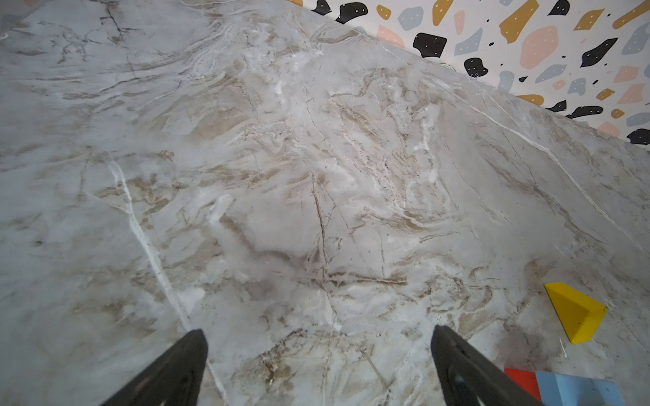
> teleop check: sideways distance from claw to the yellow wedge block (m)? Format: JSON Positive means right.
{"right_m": 0.265}
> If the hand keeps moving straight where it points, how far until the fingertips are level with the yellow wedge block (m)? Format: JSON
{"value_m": 0.101}
